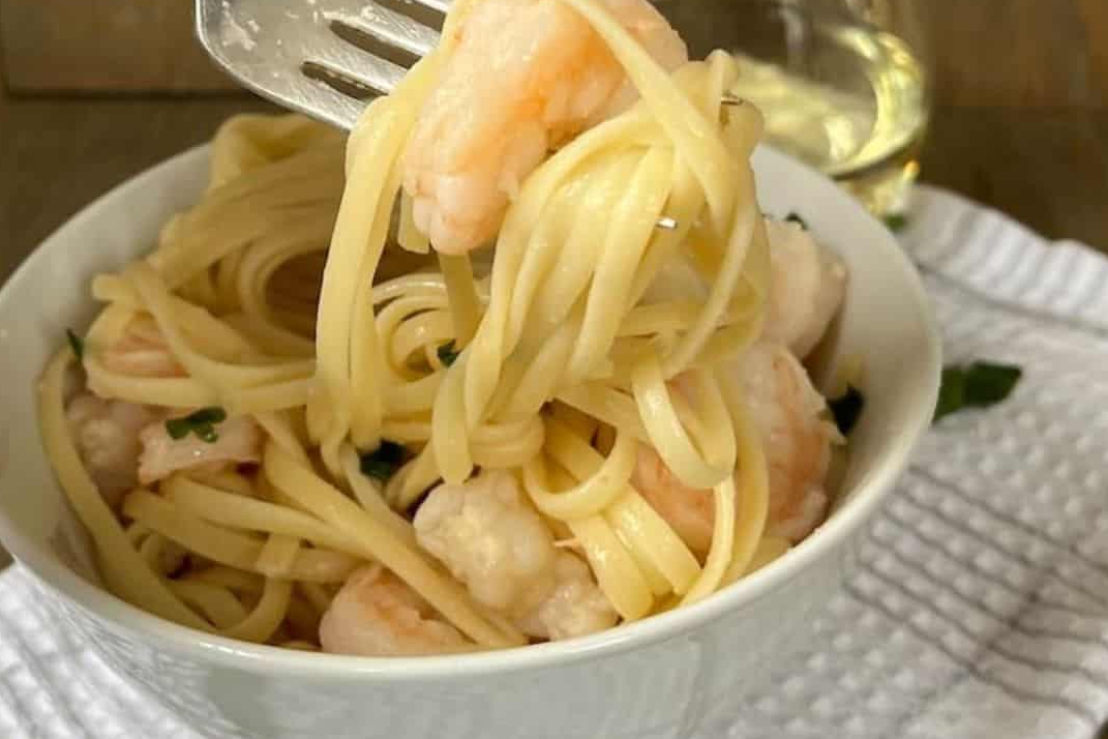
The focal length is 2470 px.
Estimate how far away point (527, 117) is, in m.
0.38
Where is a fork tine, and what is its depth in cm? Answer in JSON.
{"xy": [312, 99], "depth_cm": 40.5}
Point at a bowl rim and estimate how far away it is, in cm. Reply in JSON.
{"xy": [472, 659], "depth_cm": 36.3}
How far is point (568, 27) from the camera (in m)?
0.38
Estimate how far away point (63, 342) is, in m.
0.47
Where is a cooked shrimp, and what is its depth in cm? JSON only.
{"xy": [516, 102], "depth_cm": 37.6}
